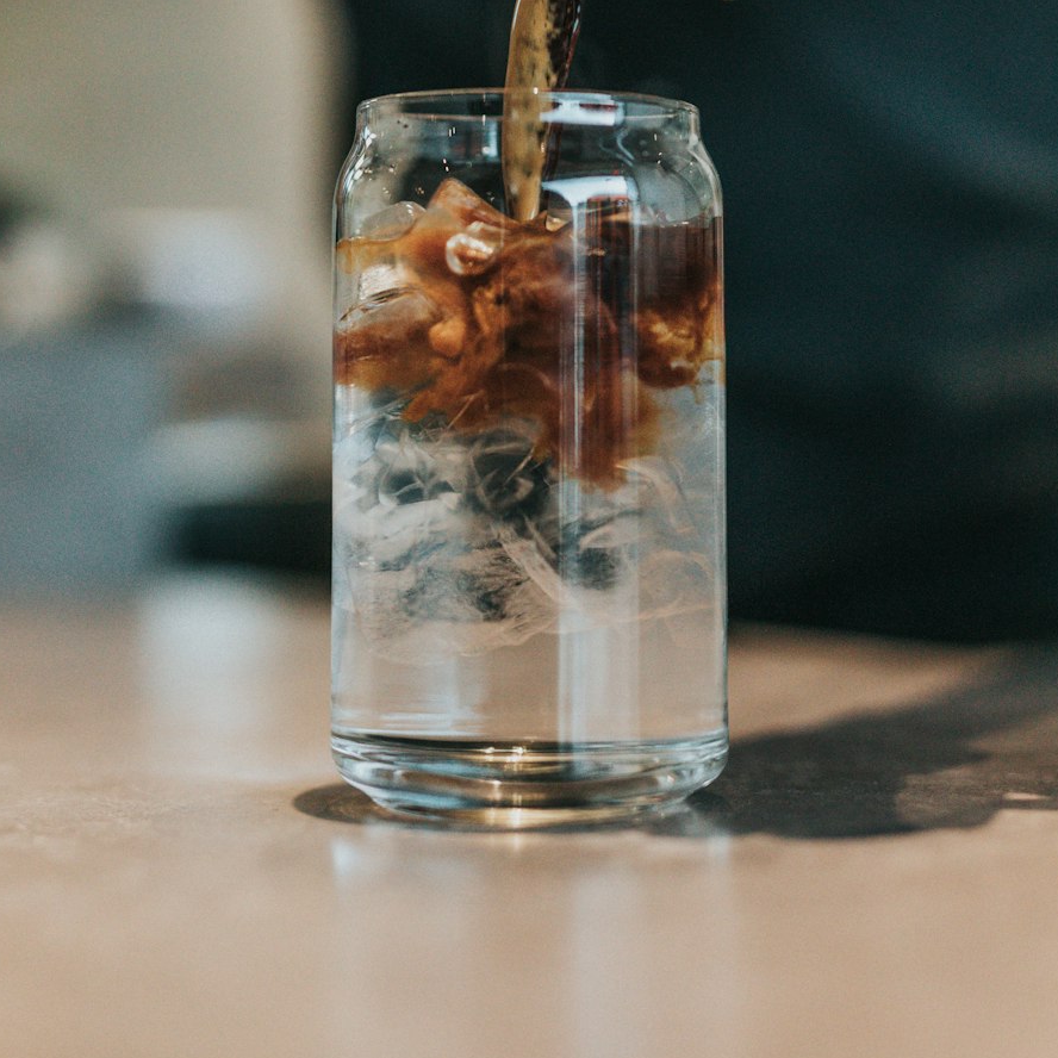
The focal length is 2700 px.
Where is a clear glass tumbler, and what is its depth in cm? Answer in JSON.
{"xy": [527, 464], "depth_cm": 49.2}
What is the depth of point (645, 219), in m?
0.506
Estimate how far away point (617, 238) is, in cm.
50.2
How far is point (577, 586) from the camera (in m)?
0.491
